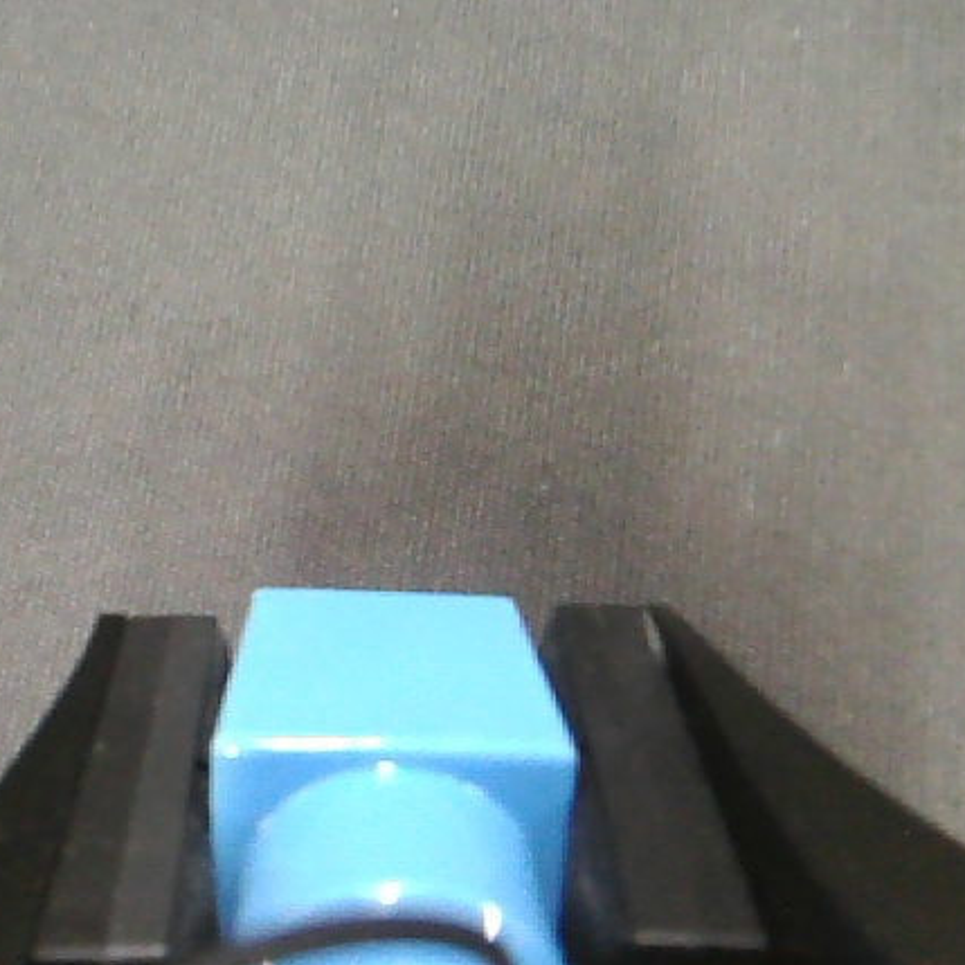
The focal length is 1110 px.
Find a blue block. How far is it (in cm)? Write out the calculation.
Position in the image: (392, 754)
Edges: (213, 757), (572, 787)
Span in the image = √((572 - 213)² + (787 - 757)²) = 360 px
True span ≈ 2.7 cm
Depth = focal length · true span / span in the image = 1110 · 2.7 / 360 = 8.3 cm
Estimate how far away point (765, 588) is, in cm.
25.5
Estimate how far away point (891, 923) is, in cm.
6.4
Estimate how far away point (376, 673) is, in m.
0.094
